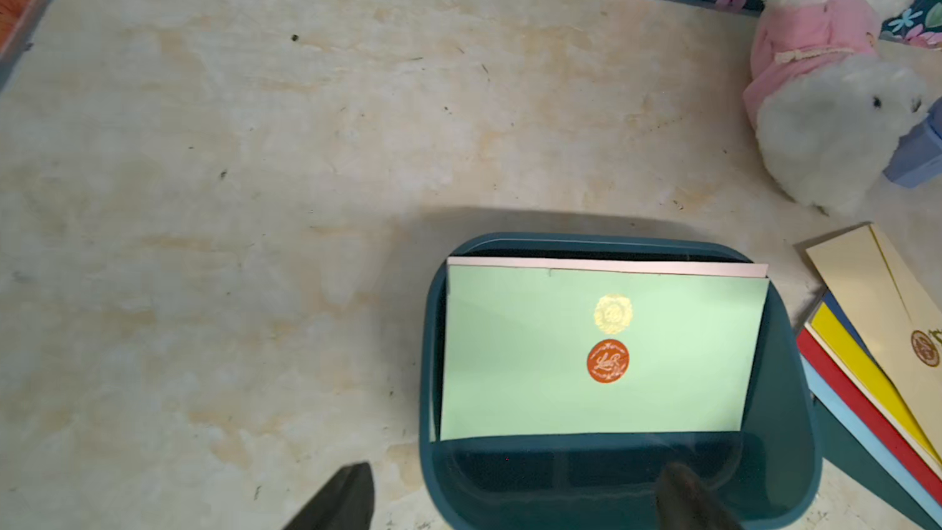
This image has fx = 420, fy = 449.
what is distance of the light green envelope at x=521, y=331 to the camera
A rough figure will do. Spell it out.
Two hundred fifty-three millimetres

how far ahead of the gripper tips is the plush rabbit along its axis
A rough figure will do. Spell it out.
Two hundred ninety millimetres

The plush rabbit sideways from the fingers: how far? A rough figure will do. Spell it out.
Two hundred fifty-five millimetres right

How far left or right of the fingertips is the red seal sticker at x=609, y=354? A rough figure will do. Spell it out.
Fifty-six millimetres right

